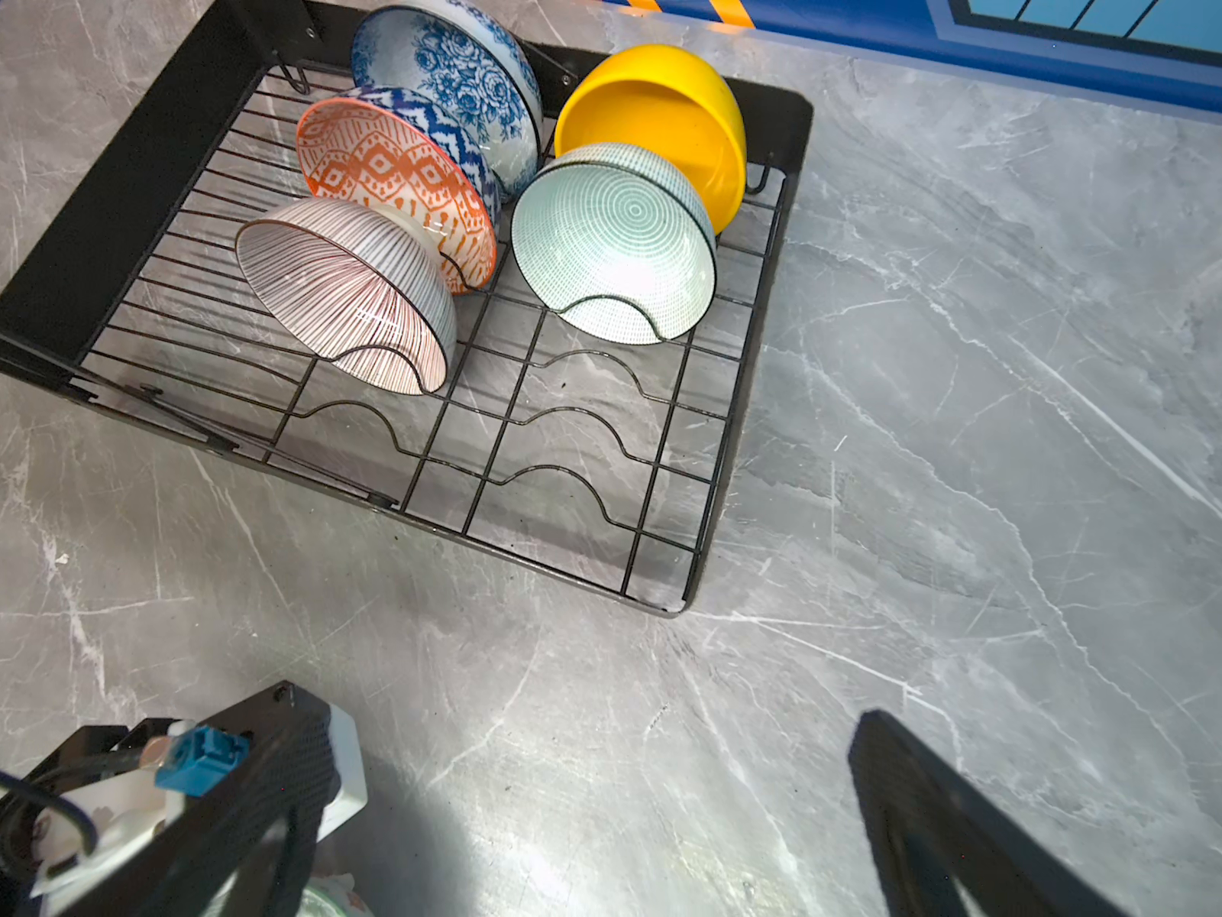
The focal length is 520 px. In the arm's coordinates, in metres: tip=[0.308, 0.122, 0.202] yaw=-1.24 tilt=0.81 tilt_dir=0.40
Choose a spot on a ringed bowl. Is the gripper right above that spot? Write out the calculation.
Ringed bowl: pixel (613, 239)
Where the gripper would land: (618, 671)
Gap right in the picture ≈ 0.003 m
Gap up in the picture ≈ 0.223 m
Picture right, in the arm's axes = (cos(yaw), sin(yaw)) = (cos(-1.24), sin(-1.24)) = (0.325, -0.946)
Picture up, in the arm's axes = (-sin(yaw), cos(yaw)) = (0.946, 0.325)
Move = gap right * picture right + gap up * picture up = 0.003 * (0.325, -0.946) + 0.223 * (0.946, 0.325) = (0.212, 0.070) m
Target = tip + move = (0.308, 0.122) + (0.212, 0.070) = (0.520, 0.192) m
Distance to move = sqrt(0.212^2 + 0.070^2) = 0.223 m
Lined up (within 0.02 m)? 0.223 >= 0.02, so no
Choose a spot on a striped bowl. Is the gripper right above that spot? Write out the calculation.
Striped bowl: pixel (344, 286)
Where the gripper would land: (618, 671)
Gap right in the picture ≈ -0.159 m
Gap up in the picture ≈ 0.204 m
Picture right, in the arm's axes = (cos(yaw), sin(yaw)) = (cos(-1.24), sin(-1.24)) = (0.325, -0.946)
Picture up, in the arm's axes = (-sin(yaw), cos(yaw)) = (0.946, 0.325)
Move = gap right * picture right + gap up * picture up = -0.159 * (0.325, -0.946) + 0.204 * (0.946, 0.325) = (0.141, 0.217) m
Target = tip + move = (0.308, 0.122) + (0.141, 0.217) = (0.449, 0.339) m
Distance to move = sqrt(0.141^2 + 0.217^2) = 0.259 m
Lined up (within 0.02 m)? 0.259 >= 0.02, so no
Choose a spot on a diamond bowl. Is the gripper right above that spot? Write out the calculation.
Diamond bowl: pixel (391, 166)
Where the gripper would land: (618, 671)
Gap right in the picture ≈ -0.138 m
Gap up in the picture ≈ 0.280 m
Picture right, in the arm's axes = (cos(yaw), sin(yaw)) = (cos(-1.24), sin(-1.24)) = (0.325, -0.946)
Picture up, in the arm's axes = (-sin(yaw), cos(yaw)) = (0.946, 0.325)
Move = gap right * picture right + gap up * picture up = -0.138 * (0.325, -0.946) + 0.280 * (0.946, 0.325) = (0.220, 0.222) m
Target = tip + move = (0.308, 0.122) + (0.220, 0.222) = (0.528, 0.344) m
Distance to move = sqrt(0.220^2 + 0.222^2) = 0.313 m
Lined up (within 0.02 m)? 0.313 >= 0.02, so no
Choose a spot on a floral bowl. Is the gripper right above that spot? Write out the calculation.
Floral bowl: pixel (455, 79)
Where the gripper would land: (618, 671)
Gap right in the picture ≈ -0.102 m
Gap up in the picture ≈ 0.348 m
Picture right, in the arm's axes = (cos(yaw), sin(yaw)) = (cos(-1.24), sin(-1.24)) = (0.325, -0.946)
Picture up, in the arm's axes = (-sin(yaw), cos(yaw)) = (0.946, 0.325)
Move = gap right * picture right + gap up * picture up = -0.102 * (0.325, -0.946) + 0.348 * (0.946, 0.325) = (0.296, 0.210) m
Target = tip + move = (0.308, 0.122) + (0.296, 0.210) = (0.604, 0.332) m
Distance to move = sqrt(0.296^2 + 0.210^2) = 0.363 m
Lined up (within 0.02 m)? 0.363 >= 0.02, so no
